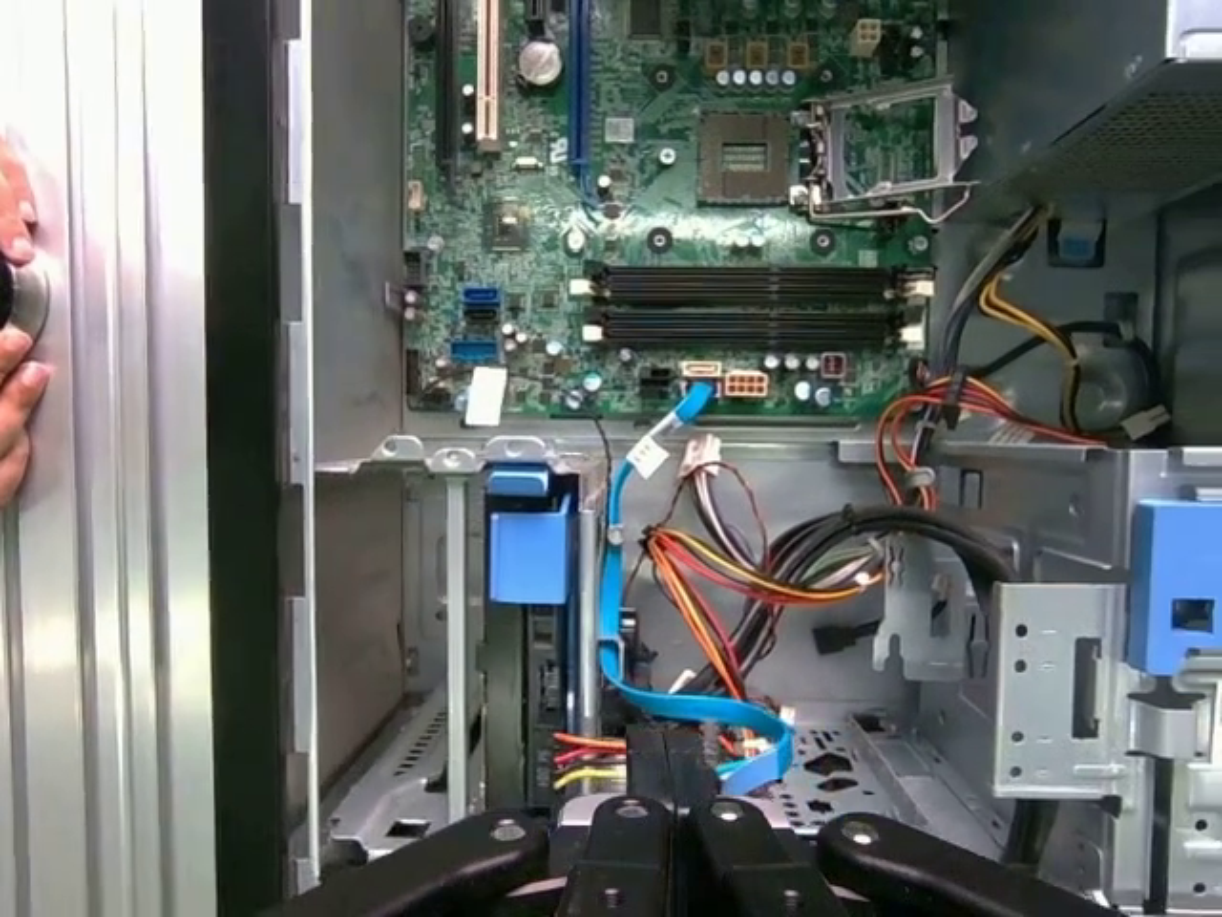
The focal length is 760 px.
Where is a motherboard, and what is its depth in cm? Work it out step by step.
Location: (652, 205)
Edges: (405, 211), (925, 211)
Apparent span = 925 - 405 = 520 px
Real span: about 23.2 cm
Distance from the camera = focal length * real span / apparent span = 760 * 23.2 / 520 = 33.9 cm
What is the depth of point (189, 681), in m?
0.387
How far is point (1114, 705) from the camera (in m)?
0.206
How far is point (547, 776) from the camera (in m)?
0.214
